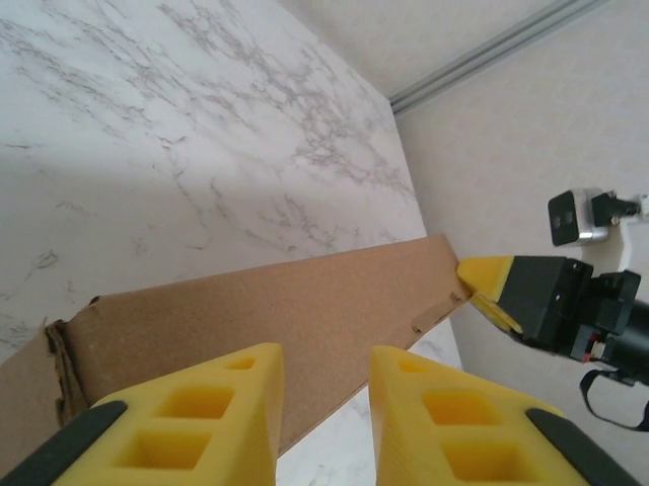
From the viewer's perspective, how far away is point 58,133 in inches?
10.01

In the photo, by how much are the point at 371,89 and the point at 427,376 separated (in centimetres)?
79.0

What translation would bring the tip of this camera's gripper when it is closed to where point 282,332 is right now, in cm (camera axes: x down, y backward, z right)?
(0.3, -4.6, -1.5)

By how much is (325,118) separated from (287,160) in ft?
0.491

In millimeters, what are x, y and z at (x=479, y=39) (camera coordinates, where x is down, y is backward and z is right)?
(-397, -774, 307)

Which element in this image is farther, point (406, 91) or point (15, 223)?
point (406, 91)

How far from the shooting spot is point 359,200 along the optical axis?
22.76 inches

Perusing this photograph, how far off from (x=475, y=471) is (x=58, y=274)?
24.4 cm

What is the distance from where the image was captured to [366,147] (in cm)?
66.7

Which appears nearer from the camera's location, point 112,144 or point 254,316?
point 254,316

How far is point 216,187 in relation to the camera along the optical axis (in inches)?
13.93

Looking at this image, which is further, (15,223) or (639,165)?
(639,165)

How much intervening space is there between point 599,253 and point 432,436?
30.1 centimetres

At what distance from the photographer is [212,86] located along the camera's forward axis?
394 mm

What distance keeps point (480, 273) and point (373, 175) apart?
1.278ft

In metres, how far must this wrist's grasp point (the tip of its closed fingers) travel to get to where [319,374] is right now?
0.054

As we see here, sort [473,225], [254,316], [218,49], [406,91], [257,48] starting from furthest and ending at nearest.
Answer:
1. [406,91]
2. [473,225]
3. [257,48]
4. [218,49]
5. [254,316]

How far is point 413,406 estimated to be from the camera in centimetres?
6.5

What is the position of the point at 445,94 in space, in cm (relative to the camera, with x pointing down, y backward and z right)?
(-31.7, -85.3, 26.4)

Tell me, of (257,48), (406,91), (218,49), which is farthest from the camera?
(406,91)

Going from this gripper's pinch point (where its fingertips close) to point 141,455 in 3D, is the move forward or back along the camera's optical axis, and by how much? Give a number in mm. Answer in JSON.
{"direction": "back", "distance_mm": 36}

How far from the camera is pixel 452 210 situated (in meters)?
0.804

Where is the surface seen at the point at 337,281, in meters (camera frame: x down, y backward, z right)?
(0.018, -0.179, 0.006)

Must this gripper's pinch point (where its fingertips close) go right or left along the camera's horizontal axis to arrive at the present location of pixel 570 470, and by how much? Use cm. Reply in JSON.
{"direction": "right", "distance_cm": 3.1}

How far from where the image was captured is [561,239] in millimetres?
309

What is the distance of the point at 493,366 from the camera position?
28.28 inches

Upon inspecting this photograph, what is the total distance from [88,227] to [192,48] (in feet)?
0.750
